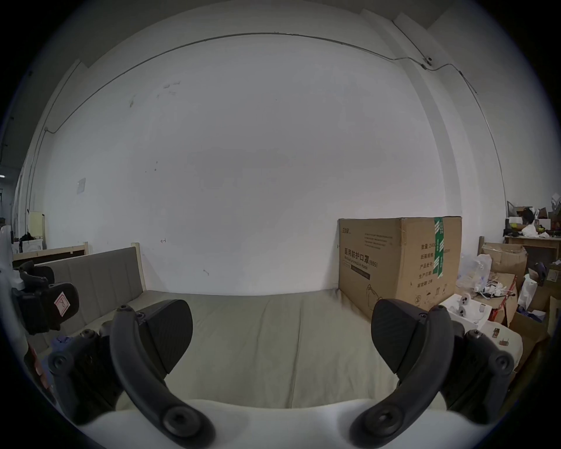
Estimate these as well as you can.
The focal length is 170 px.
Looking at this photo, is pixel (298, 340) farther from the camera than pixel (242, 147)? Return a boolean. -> False
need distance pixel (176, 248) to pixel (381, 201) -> That's roughly 61.1 inches.
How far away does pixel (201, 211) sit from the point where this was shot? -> Roughly 41.1 inches from the viewpoint.
